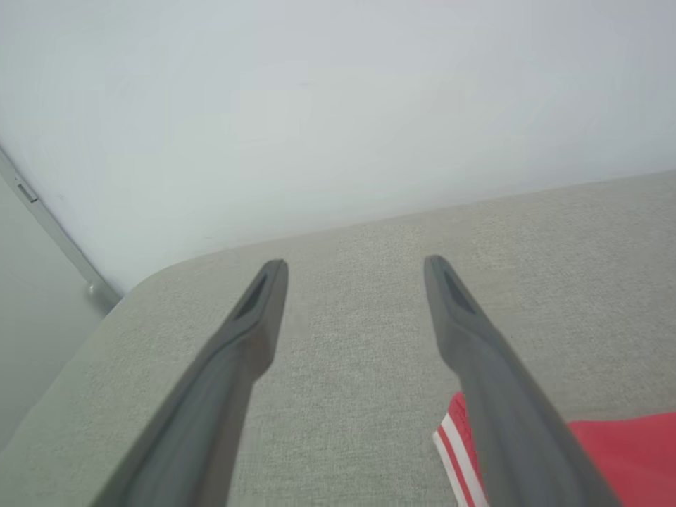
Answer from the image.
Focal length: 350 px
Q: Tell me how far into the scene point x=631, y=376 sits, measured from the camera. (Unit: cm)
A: Somewhere near 20 centimeters.
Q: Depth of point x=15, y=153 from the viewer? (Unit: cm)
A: The depth is 64 centimeters.
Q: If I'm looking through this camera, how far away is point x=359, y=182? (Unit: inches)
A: I'd estimate 24 inches.
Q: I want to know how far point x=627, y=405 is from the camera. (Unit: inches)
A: Approximately 7 inches.
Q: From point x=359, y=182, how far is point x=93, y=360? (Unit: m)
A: It comes to 0.44 meters.
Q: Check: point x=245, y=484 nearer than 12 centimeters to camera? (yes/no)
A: No
